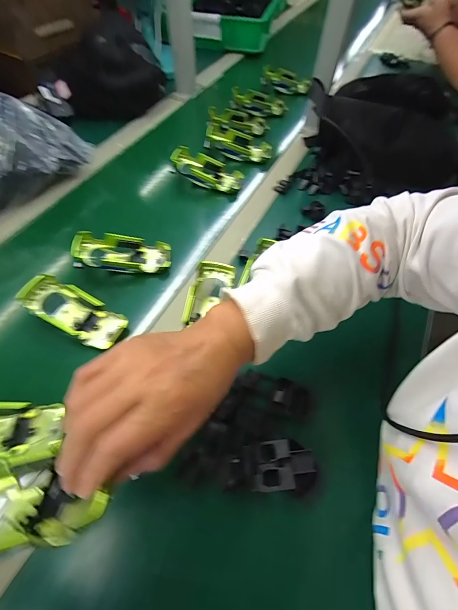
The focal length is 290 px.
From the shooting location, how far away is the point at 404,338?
39.3cm

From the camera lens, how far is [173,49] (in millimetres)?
720

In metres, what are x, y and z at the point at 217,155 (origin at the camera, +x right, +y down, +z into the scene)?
(-0.024, -0.313, 0.604)

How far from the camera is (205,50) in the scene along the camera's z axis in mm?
969

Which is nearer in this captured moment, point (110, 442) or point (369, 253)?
point (110, 442)

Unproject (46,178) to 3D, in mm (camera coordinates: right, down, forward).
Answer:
(-316, -220, 501)

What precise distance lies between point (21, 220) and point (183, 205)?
0.331m

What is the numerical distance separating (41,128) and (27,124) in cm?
2.0

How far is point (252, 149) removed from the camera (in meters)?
0.615

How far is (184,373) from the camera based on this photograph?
0.187 meters

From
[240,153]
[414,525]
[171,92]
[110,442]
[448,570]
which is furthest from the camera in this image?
[171,92]

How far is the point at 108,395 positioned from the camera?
0.174m

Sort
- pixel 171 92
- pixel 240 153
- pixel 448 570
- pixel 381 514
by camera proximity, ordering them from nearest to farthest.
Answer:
1. pixel 448 570
2. pixel 381 514
3. pixel 240 153
4. pixel 171 92

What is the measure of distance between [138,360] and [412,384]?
23.1 cm

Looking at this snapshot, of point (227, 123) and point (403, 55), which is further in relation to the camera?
point (403, 55)

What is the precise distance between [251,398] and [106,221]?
1.821 feet

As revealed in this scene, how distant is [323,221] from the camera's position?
0.981 feet

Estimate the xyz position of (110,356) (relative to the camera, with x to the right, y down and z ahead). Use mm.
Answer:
(-80, 34, 195)

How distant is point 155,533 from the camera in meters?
0.451

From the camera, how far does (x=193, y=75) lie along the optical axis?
764 millimetres

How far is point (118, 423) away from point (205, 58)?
1.243m

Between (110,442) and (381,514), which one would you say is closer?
(110,442)

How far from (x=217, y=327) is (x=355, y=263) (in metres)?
0.133
